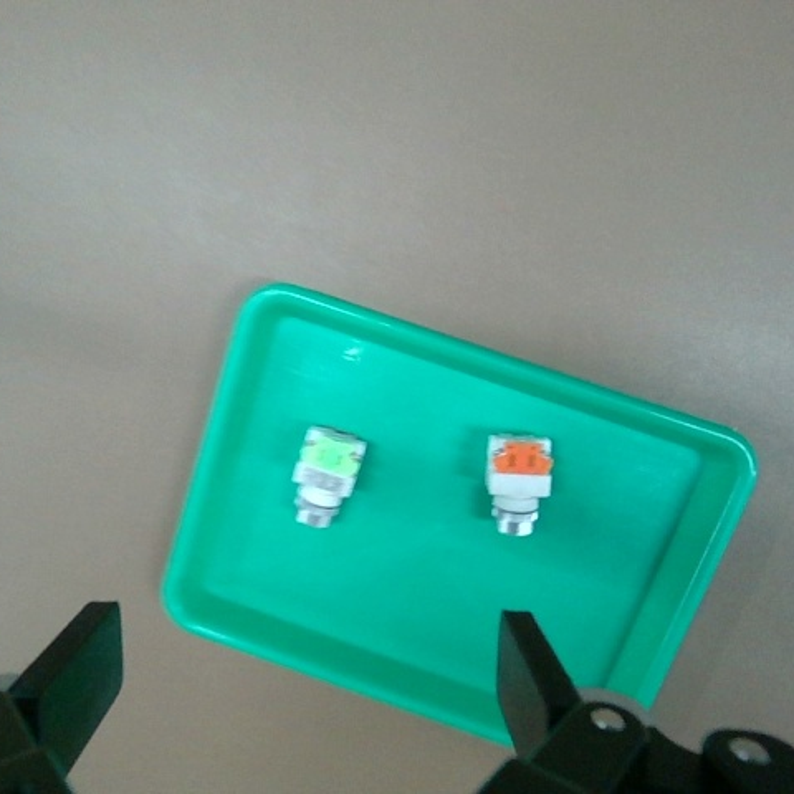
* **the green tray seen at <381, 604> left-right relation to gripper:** right
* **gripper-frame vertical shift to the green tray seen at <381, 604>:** down by 11 centimeters
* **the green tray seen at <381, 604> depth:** 46 centimeters
